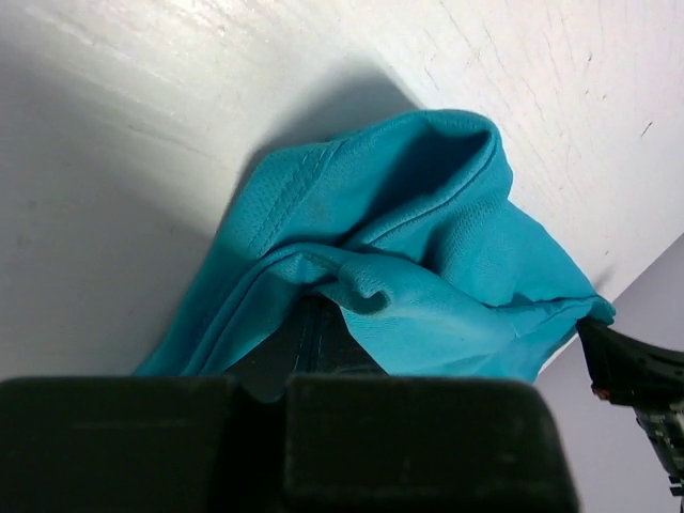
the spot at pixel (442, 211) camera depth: 0.13 meters
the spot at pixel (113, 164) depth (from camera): 0.08 meters
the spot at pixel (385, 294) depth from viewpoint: 0.13 meters
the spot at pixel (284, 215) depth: 0.11 meters
